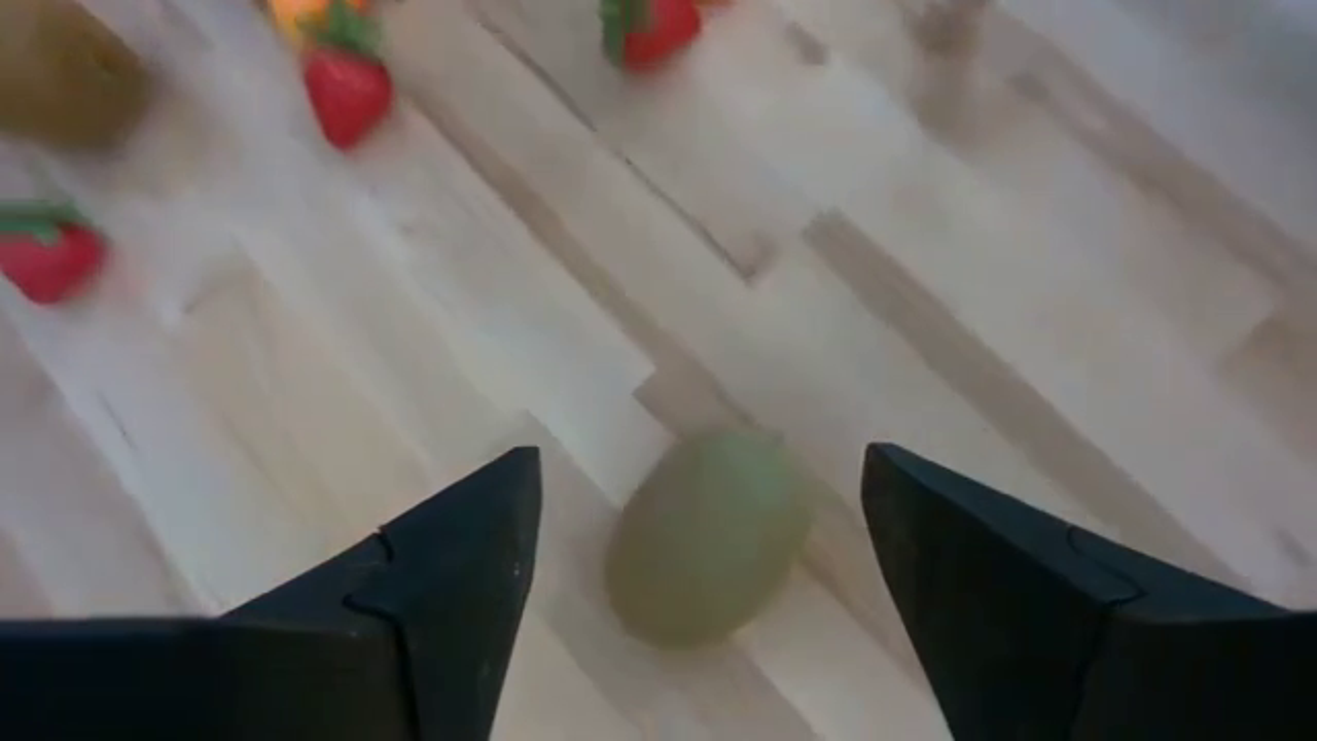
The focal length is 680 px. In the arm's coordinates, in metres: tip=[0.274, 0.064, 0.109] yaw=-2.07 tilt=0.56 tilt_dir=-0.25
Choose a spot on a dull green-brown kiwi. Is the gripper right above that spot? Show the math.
Dull green-brown kiwi: pixel (706, 534)
Spot straight below the gripper: (738, 485)
Error right in the image: about -0.008 m
Error up in the image: about -0.014 m
Image right, in the arm's axes = (cos(yaw), sin(yaw)) = (cos(-2.07), sin(-2.07)) = (-0.479, -0.878)
Image up, in the arm's axes = (-sin(yaw), cos(yaw)) = (0.878, -0.479)
Move = error right * image right + error up * image up = -0.008 * (-0.479, -0.878) + (-0.014) * (0.878, -0.479) = (-0.008, 0.014) m
New position = tip + move = (0.274, 0.064) + (-0.008, 0.014) = (0.266, 0.078) m
Distance to move = sqrt((-0.008)^2 + 0.014^2) = 0.016 m
Lined up (within 0.02 m)? 0.016 < 0.02, so yes
